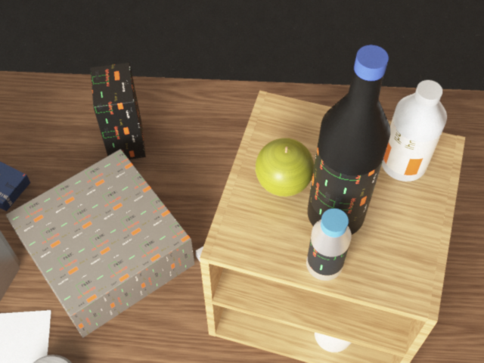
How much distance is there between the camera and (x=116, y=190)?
115.2 cm

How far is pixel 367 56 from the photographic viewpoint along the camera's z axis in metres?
0.66

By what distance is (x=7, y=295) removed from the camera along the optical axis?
1.16 metres

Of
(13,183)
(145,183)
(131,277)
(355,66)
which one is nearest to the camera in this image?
(355,66)

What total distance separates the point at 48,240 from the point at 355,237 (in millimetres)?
502

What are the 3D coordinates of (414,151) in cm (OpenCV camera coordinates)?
(21.8, -3.8, 87.9)

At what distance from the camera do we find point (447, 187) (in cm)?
93.3

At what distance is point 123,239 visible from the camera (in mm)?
1104

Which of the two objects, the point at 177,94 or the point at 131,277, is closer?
the point at 131,277

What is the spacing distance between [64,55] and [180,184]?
56.49 inches

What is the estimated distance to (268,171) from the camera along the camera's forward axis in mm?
878

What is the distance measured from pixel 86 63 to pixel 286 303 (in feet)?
5.72

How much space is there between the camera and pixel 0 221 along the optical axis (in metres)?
1.23

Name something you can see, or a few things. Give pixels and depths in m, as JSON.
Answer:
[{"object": "bottle", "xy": [352, 144], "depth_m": 0.727}]

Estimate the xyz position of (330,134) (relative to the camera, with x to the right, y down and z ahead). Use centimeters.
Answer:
(9.5, -5.0, 73.8)

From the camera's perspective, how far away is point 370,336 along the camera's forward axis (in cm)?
96.7

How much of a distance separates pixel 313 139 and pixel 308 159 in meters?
0.10

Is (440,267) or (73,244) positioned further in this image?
(73,244)
